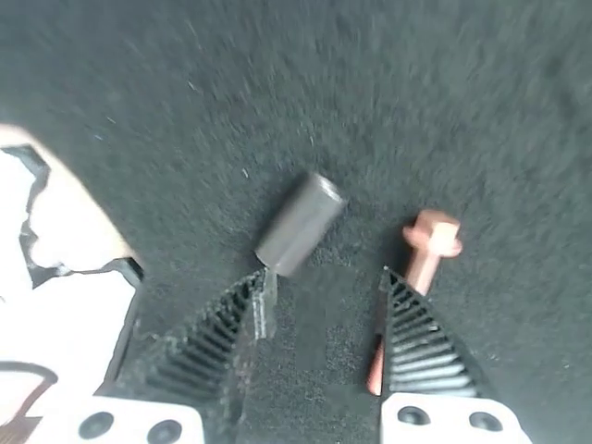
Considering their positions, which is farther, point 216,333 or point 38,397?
point 38,397

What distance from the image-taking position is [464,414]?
2.99 inches

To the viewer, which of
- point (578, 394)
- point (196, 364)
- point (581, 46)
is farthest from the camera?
point (578, 394)

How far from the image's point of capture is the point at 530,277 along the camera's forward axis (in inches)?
6.64

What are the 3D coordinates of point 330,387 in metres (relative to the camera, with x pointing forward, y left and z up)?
(0.186, -0.017, -0.076)

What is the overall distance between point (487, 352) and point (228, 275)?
113 mm

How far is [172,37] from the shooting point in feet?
0.519

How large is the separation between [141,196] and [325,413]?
0.408 ft

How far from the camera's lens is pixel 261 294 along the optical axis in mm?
122

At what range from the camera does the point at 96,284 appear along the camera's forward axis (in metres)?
0.179

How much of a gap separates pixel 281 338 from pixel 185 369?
0.312 ft

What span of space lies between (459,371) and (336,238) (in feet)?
0.287

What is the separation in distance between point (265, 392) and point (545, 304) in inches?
4.87

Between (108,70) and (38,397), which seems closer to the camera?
(108,70)

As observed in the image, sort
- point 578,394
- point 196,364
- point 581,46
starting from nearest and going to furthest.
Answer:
point 196,364 → point 581,46 → point 578,394

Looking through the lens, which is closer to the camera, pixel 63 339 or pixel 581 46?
pixel 581 46

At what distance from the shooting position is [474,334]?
0.176m

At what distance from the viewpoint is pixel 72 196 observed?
17.2 cm

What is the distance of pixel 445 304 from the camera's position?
0.174 m

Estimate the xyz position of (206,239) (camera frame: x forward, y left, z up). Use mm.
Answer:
(173, 35, -10)

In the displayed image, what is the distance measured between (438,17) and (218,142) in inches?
3.64

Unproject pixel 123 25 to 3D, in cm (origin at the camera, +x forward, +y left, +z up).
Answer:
(15.8, 6.3, 7.1)

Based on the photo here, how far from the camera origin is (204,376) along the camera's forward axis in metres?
0.090
